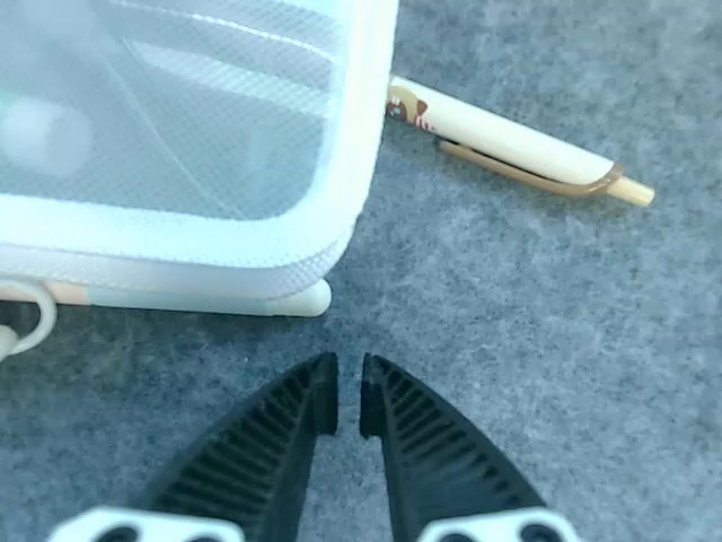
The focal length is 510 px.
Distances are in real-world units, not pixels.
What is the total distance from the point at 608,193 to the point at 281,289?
9.2 cm

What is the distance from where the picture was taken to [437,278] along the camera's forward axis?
0.140 m

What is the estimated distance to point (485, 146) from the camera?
0.456 ft

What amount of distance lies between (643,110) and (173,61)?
0.441 ft

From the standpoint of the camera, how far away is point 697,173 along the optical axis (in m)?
0.144

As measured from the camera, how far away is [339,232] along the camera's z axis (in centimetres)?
9.9

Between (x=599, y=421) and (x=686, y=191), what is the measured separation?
6.9 centimetres

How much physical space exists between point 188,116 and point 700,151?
144 millimetres

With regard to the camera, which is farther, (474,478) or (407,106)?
(407,106)

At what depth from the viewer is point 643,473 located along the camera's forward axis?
0.131m

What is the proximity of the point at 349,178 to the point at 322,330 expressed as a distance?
52mm

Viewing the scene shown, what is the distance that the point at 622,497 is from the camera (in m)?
0.130

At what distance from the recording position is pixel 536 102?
148mm

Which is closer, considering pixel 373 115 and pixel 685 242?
pixel 373 115

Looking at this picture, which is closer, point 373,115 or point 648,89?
point 373,115

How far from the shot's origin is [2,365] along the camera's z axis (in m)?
0.138

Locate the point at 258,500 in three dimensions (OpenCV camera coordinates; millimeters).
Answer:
(-19, 37, 83)

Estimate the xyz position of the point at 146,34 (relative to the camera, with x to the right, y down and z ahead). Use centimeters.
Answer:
(-6.5, -6.7, 14.4)

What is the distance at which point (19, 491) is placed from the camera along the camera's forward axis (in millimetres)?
132

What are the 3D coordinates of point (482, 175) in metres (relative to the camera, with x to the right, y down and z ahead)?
(0.031, -0.027, 0.145)

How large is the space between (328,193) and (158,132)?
68 mm
